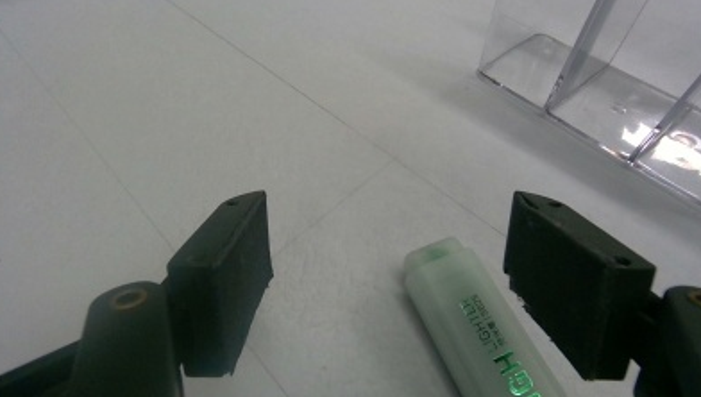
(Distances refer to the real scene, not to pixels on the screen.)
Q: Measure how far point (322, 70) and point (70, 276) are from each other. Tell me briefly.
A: My estimate is 14.9 centimetres.
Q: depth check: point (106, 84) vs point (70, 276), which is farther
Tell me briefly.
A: Point (106, 84) lies farther out.
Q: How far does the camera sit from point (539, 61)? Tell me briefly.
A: The camera is 19.6 centimetres from point (539, 61).
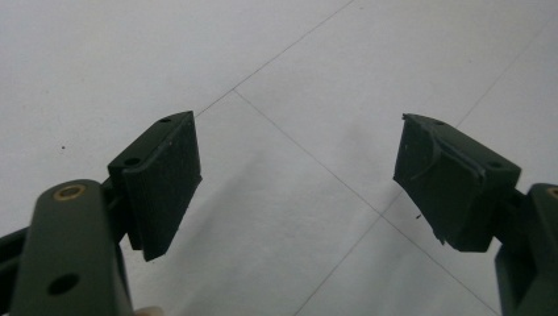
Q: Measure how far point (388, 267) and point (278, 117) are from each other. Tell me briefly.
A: My estimate is 8.0 centimetres.
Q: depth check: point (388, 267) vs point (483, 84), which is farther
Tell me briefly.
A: Point (483, 84) lies farther out.
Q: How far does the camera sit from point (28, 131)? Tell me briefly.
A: The camera is 14.0 centimetres from point (28, 131).
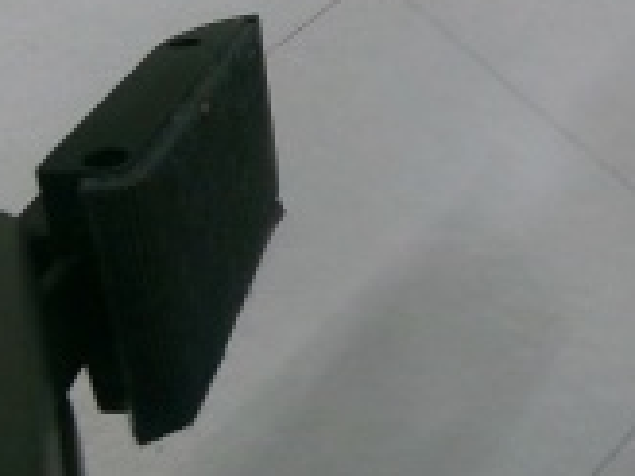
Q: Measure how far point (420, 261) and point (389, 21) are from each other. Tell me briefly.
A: My estimate is 5.0 centimetres.
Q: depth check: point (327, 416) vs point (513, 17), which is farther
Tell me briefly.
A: Point (513, 17) lies farther out.
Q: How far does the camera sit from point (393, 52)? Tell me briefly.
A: The camera is 15.7 centimetres from point (393, 52).
